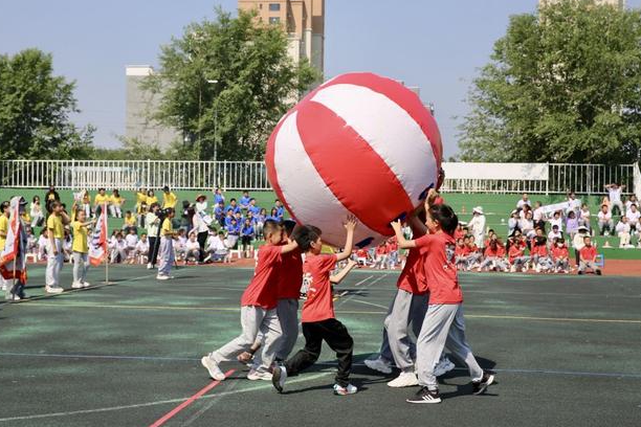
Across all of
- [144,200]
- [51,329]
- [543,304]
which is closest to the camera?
[51,329]

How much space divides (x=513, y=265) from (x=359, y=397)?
60.4 feet

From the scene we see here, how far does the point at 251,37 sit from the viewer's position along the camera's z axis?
1975 inches

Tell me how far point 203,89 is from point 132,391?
4316 centimetres

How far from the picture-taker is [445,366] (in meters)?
8.59

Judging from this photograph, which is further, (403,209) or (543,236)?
(543,236)

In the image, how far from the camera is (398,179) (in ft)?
23.2

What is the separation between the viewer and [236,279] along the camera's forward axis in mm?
19828

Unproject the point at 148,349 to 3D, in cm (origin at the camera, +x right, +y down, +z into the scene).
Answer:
(-199, 156, 986)

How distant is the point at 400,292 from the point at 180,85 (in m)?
43.3

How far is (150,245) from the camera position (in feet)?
77.2

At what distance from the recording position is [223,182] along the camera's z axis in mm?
36450

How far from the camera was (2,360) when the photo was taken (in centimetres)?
909

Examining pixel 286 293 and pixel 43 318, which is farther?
pixel 43 318

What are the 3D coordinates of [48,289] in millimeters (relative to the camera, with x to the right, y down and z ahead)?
(-5092, 1423, 15996)

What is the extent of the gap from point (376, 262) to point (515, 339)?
1516cm

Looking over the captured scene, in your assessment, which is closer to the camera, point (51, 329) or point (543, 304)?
point (51, 329)

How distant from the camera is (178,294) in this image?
52.3 ft

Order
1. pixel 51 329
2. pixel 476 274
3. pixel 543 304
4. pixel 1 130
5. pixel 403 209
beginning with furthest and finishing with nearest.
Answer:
pixel 1 130 → pixel 476 274 → pixel 543 304 → pixel 51 329 → pixel 403 209

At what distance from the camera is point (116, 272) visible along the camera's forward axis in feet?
71.1

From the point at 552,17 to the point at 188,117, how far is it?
21.3 meters

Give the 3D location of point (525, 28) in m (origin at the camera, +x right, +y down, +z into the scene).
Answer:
(10.12, -9.14, 42.66)

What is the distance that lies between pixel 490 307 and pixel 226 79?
36.7 metres
